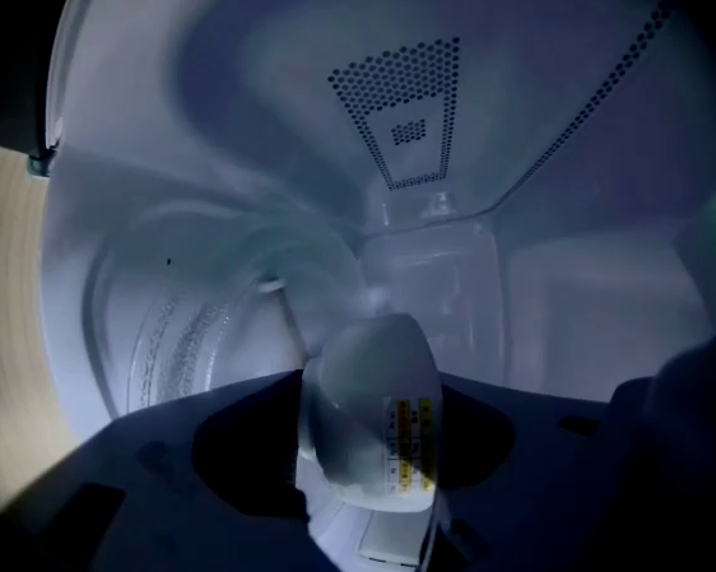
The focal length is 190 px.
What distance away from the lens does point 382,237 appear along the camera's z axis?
9.24 inches

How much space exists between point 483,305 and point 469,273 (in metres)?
0.041

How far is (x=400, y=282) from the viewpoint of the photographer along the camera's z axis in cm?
23.4

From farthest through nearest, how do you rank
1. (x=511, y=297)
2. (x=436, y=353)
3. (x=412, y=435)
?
(x=436, y=353) → (x=511, y=297) → (x=412, y=435)

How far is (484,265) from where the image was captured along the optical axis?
19.7cm

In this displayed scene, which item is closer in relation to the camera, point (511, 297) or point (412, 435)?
point (412, 435)

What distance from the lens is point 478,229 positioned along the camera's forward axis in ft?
0.644

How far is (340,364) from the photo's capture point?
0.091 m

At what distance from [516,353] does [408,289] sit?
143mm

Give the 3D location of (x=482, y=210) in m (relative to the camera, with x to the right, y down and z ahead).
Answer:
(0.137, -0.081, 0.182)

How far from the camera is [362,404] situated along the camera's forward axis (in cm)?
7.7

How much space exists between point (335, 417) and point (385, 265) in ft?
0.610

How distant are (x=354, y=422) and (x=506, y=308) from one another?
0.202 m

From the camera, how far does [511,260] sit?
169 millimetres

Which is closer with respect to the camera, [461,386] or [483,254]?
[461,386]

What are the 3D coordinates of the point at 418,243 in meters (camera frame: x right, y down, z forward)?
(0.073, -0.050, 0.222)

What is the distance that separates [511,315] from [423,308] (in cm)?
10.0

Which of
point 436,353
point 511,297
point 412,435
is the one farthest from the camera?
point 436,353

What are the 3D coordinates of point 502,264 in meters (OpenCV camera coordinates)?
(0.160, -0.022, 0.184)

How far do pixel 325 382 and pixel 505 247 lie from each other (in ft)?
0.698

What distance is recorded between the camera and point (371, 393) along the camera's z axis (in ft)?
0.261

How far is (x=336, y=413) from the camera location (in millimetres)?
79

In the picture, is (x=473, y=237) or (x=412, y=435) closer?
(x=412, y=435)
